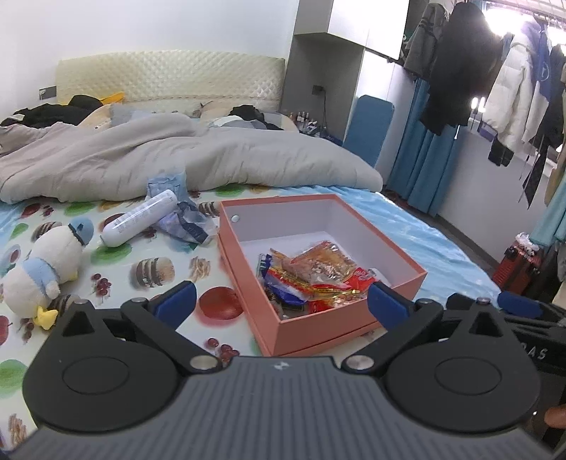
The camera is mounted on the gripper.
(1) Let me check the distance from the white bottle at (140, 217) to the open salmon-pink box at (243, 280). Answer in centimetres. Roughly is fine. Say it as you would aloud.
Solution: thirty-two centimetres
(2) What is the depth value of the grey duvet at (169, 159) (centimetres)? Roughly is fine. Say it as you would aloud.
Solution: seventy-five centimetres
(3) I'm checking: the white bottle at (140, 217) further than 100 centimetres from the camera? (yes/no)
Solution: no
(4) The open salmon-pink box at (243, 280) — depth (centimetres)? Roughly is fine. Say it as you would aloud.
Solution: forty-three centimetres
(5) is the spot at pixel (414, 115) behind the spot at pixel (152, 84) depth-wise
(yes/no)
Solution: yes
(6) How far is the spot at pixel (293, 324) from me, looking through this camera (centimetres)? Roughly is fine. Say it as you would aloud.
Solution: thirty-two centimetres
